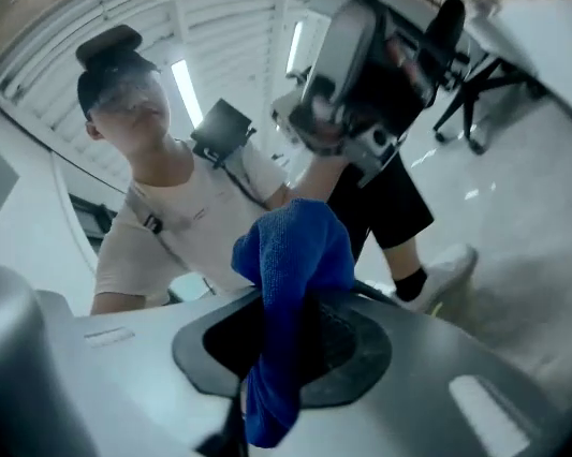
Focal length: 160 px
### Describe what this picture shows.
A person in a white T-shirt leans over a pale surface with a blue cloth in front of the camera, in a bright room with ceiling lights and a wheeled chair.

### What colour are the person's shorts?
Black

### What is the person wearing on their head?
A dark cap with a device on it

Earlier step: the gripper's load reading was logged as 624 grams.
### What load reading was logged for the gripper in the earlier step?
The logged load reading was 624 grams.

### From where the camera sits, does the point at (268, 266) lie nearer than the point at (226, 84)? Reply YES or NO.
YES

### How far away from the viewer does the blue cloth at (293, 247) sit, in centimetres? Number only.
9.2

